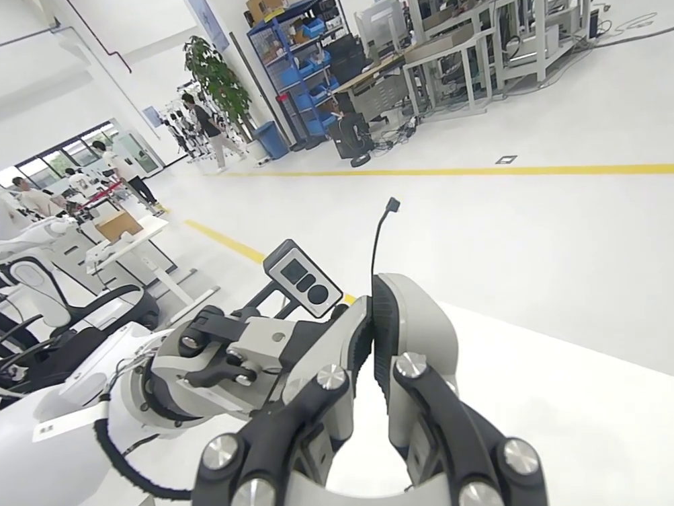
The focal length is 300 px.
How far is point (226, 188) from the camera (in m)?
5.170
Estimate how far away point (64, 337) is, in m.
1.992
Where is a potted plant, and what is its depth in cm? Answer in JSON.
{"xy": [202, 58], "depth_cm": 440.3}
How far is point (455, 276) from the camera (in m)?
1.663
